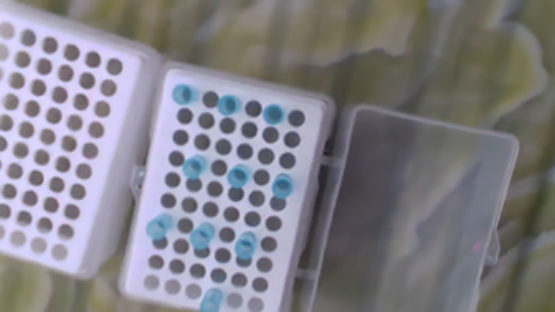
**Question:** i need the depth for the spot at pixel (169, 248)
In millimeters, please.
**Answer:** approx. 368 millimeters

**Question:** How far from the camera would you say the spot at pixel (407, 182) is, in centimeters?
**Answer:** approx. 41.5 centimeters

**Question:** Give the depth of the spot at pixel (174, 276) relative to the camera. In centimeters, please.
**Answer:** approx. 37.0 centimeters

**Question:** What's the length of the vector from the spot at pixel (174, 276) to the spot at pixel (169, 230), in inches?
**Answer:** approx. 1.0 inches

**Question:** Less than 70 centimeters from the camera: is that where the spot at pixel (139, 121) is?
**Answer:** yes

